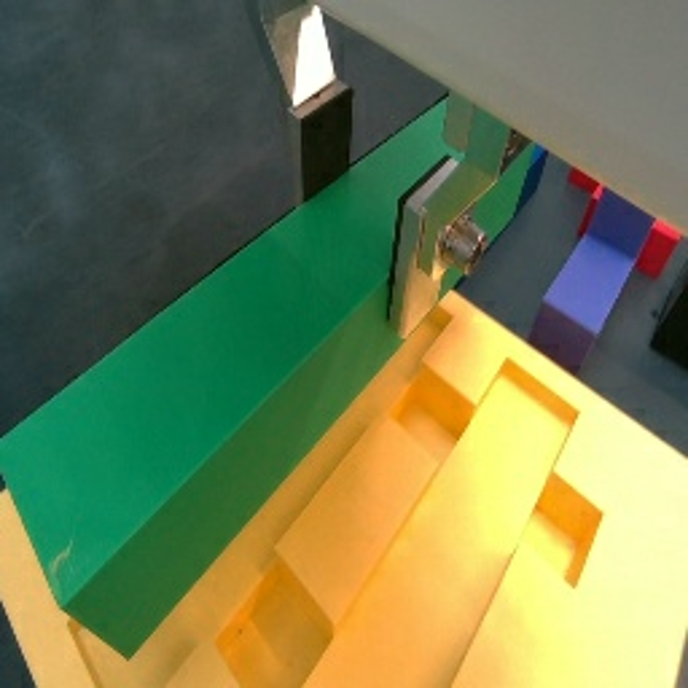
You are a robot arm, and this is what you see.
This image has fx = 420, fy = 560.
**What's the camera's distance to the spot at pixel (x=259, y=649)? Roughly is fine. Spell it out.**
One hundred seventy-two millimetres.

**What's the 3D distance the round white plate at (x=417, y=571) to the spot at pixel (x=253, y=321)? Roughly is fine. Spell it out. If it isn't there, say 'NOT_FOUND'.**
NOT_FOUND

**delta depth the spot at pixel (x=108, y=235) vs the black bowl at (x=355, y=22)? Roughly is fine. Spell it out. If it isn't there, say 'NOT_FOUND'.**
NOT_FOUND

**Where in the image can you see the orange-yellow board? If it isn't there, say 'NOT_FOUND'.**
(x=455, y=538)

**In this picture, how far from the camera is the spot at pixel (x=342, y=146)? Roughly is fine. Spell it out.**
One hundred forty-two millimetres.

